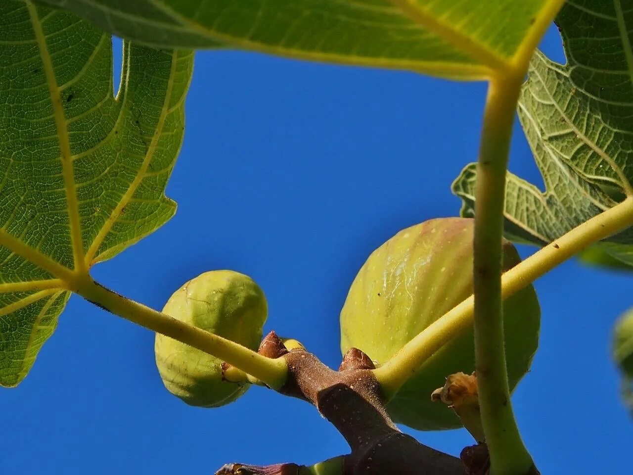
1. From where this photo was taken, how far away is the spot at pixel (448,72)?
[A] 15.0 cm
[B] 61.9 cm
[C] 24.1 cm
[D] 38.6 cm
[A] 15.0 cm
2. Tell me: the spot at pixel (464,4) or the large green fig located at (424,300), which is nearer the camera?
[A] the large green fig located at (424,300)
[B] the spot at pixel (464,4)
[B] the spot at pixel (464,4)
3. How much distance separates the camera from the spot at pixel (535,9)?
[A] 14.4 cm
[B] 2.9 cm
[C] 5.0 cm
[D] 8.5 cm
[A] 14.4 cm
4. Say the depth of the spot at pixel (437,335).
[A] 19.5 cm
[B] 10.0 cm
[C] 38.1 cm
[A] 19.5 cm
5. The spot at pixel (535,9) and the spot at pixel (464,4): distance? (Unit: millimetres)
10 mm
